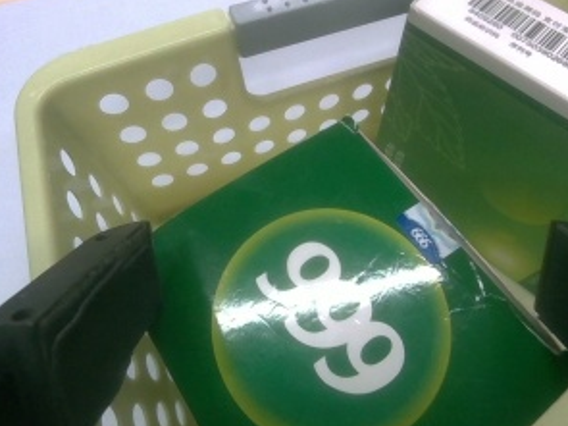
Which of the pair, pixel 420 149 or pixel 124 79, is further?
pixel 420 149

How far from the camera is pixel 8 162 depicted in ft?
0.723

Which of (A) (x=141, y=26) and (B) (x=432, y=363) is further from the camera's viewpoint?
(A) (x=141, y=26)

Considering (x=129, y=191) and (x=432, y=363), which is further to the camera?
(x=129, y=191)

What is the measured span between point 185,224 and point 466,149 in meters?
0.094

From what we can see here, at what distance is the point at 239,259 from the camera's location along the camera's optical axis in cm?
10.4

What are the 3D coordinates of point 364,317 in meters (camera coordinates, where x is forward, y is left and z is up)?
(0.096, -0.019, -0.024)

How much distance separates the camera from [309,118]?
0.176m

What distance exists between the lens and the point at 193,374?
0.307 ft

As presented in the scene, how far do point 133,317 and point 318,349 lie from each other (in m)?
0.040

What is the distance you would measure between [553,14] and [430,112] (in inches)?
1.67

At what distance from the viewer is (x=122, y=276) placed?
0.077 m

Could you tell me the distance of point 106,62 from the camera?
0.128 metres

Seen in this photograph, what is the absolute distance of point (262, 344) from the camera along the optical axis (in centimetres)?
9.5

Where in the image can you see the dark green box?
[351,336]

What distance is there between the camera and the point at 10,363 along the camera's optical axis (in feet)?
0.185

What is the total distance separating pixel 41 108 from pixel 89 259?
2.86 inches

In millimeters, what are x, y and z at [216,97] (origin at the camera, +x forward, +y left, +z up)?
(150, 24, 41)
